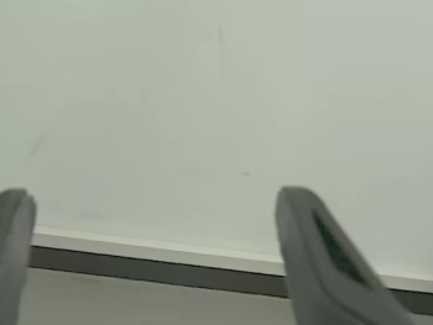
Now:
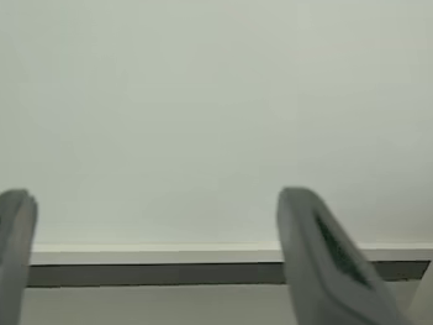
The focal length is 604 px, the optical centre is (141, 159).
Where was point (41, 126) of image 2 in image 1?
[189, 134]
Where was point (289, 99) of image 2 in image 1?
[432, 128]
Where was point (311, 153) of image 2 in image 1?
out of view
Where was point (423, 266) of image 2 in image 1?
out of view
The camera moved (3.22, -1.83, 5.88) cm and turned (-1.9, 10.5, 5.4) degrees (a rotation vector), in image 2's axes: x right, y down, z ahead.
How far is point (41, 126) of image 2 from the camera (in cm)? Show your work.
In image 1: (189, 134)
Lens distortion: small
Without the rotation = (189, 134) rotated by (1.9, -10.5, -5.4) degrees = (75, 115)
Parallax in x = 75 - 41 = 34 px
Pixels from centre = 75 - 141 = -66 px
Depth = (focal length * move right - pixels from centre * move ahead) / parallax = (604 * 3.22 - (-66) * 5.88) / 34 = (1944.88 - (-388.08)) / 34 = 2332.96 / 34 = 68.6 cm
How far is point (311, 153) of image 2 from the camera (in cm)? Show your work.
In image 1: out of view, so can't triangulate
Depth by eye ≈ 79.3 cm
